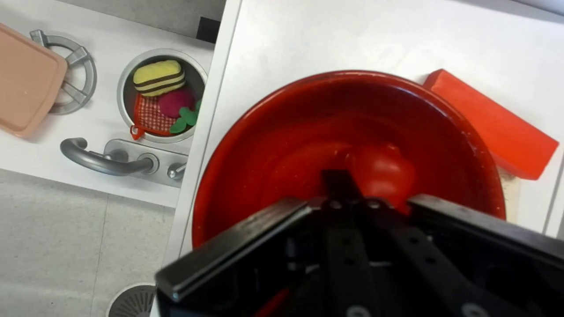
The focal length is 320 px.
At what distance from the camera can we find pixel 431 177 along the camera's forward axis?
0.184m

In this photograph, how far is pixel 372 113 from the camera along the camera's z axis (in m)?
0.179

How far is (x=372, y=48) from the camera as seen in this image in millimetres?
217

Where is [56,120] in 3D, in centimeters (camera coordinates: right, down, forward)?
(-39.4, -6.6, 56.7)

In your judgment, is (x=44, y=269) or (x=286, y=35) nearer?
(x=286, y=35)

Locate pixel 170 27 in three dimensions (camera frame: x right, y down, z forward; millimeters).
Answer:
(-346, -410, 1008)

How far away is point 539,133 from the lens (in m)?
0.210

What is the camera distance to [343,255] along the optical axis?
0.091 metres

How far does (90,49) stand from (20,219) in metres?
0.771

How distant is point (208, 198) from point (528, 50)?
0.780ft

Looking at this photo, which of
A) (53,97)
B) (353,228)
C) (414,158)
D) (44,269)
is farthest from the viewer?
(44,269)

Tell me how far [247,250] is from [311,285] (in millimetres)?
23

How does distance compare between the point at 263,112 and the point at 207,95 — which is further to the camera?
the point at 207,95

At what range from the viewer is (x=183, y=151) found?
0.596 m

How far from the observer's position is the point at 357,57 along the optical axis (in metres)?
0.216

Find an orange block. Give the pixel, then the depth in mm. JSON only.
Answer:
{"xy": [502, 126], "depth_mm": 209}

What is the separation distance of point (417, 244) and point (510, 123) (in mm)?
163

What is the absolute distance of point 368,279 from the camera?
7.9 centimetres
